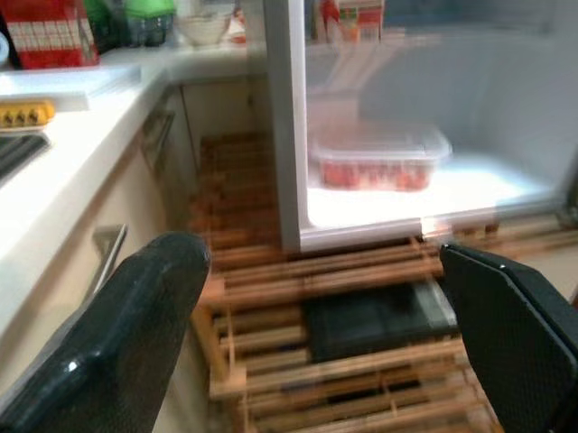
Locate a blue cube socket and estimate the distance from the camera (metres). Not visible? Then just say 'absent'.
absent
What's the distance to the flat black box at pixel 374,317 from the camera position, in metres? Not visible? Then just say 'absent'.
0.540
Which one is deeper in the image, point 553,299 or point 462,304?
point 462,304
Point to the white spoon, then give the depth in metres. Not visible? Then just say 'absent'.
absent
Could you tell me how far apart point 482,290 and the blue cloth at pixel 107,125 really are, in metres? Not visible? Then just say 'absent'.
absent
